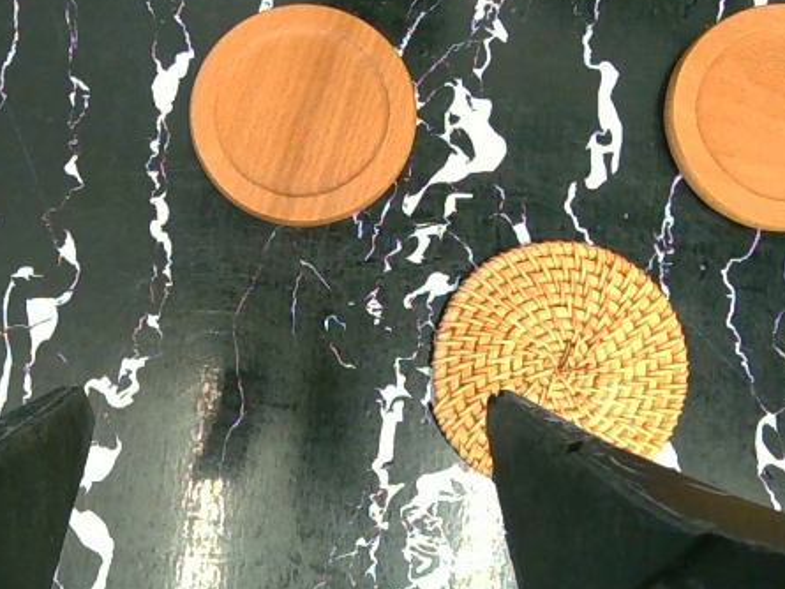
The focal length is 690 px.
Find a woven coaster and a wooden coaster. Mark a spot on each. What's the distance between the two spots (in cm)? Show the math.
Woven coaster: pixel (561, 325), depth ≈ 26.4 cm
Wooden coaster: pixel (302, 96), depth ≈ 27.3 cm
Offset across the image ≈ 13.5 cm
Depth offset = 27.3 - 26.4 = 0.9 cm
Total distance = sqrt(offset across the image^2 + depth offset^2) = sqrt(13.5^2 + 0.9^2) = 13.5 cm
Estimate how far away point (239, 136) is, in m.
0.273
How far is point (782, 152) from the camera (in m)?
0.266
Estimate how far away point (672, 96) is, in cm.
26.8
